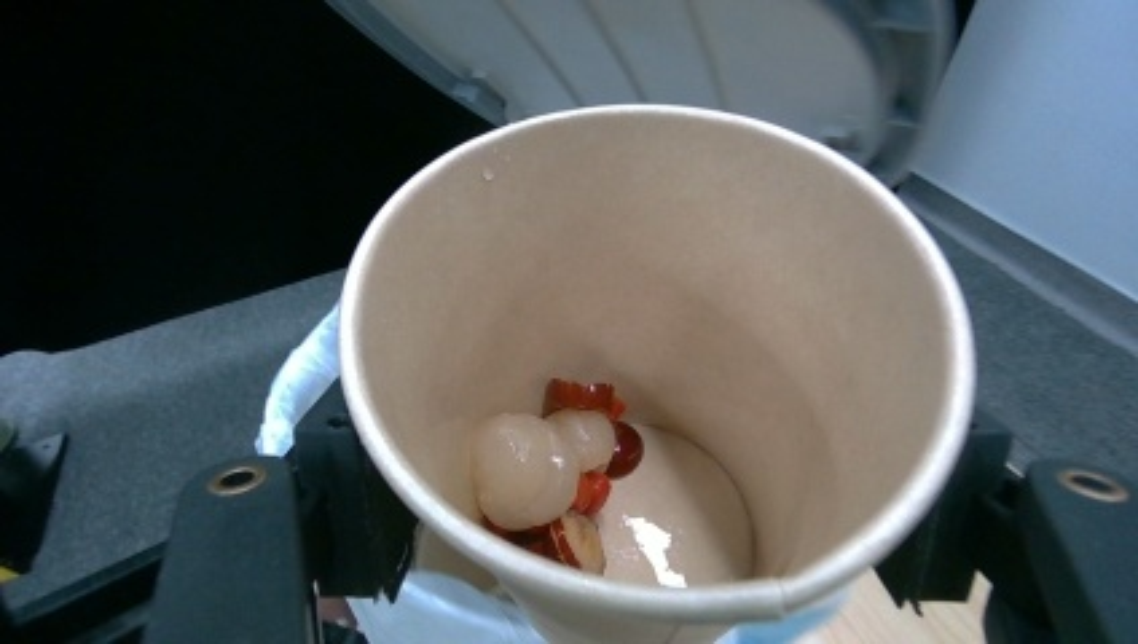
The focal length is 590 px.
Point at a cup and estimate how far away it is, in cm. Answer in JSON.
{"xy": [650, 248], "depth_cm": 12.5}
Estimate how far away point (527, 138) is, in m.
0.095
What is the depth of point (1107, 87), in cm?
113.6
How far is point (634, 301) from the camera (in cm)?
14.2
